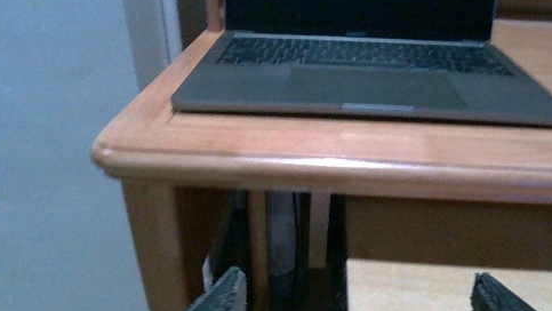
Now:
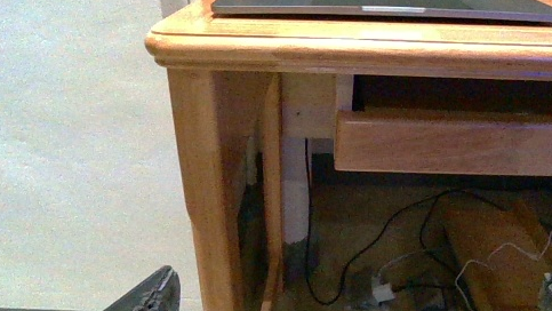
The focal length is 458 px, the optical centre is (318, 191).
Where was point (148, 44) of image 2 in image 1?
[93, 157]
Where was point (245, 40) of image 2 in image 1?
[204, 158]
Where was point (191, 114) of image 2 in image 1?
[148, 224]
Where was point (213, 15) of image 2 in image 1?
[173, 110]
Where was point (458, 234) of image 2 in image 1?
hidden
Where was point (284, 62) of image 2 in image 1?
[249, 180]
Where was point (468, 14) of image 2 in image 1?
[462, 115]
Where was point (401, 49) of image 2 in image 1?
[383, 173]
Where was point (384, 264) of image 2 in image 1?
hidden
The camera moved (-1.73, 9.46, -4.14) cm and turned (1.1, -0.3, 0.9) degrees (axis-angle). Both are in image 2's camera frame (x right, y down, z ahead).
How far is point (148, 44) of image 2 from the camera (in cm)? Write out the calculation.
Match in image 1: (93, 157)
Lens distortion: small
Corrected for the turn = (93, 157) rotated by (-1.1, 0.3, -0.9) degrees = (96, 169)
Disparity in y = 169 − 44 = 125 px
Pixels from centre = 169 − 191 = -22 px
Depth = (focal length × move down − pixels from centre × move ahead) ÷ disparity = (458 × 9.46 − (-22) × (-4.14)) ÷ 125 = (4332.68 − 91.08) ÷ 125 = 4241.6 ÷ 125 = 33.9 cm
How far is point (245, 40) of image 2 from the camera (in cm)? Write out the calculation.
Match in image 1: (204, 158)
Lens distortion: small
Corrected for the turn = (204, 158) rotated by (-1.1, 0.3, -0.9) degrees = (206, 169)
Disparity in y = 169 − 40 = 129 px
Pixels from centre = 169 − 191 = -22 px
Depth = (focal length × move down − pixels from centre × move ahead) ÷ disparity = (458 × 9.46 − (-22) × (-4.14)) ÷ 129 = (4332.68 − 91.08) ÷ 129 = 4241.6 ÷ 129 = 32.9 cm
